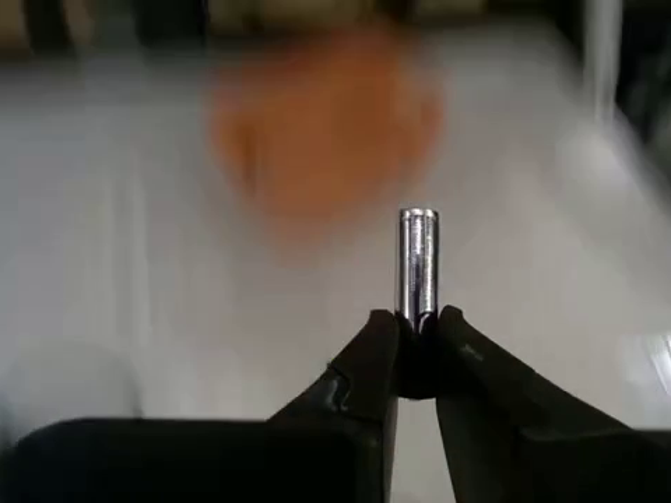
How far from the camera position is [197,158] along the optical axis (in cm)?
34.5

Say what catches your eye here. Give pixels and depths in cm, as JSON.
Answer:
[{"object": "small silvery cylindrical battery", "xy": [417, 266], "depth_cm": 9.9}, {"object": "blurred orange bin", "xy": [325, 119], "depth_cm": 35.2}]

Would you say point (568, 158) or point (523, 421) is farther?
point (568, 158)

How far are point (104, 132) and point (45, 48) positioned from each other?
11.0cm

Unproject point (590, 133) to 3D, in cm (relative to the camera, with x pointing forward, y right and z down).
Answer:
(38.2, 22.2, -10.3)

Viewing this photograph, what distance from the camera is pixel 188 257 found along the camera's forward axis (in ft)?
0.98

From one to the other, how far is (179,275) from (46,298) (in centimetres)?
7.7

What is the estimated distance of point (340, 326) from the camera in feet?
0.90

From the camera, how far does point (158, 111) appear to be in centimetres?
37.1

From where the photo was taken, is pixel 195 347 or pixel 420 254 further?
pixel 195 347

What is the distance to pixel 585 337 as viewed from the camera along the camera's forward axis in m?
0.28

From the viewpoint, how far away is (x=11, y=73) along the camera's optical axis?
1.258ft

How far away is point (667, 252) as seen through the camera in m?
0.31

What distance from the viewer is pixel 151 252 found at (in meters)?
0.30

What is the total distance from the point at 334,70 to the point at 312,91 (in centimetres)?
3.0

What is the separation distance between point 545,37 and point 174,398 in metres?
0.47

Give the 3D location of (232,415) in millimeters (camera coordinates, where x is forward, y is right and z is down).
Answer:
(244, -55, 88)

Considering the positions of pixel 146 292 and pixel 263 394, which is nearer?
pixel 263 394
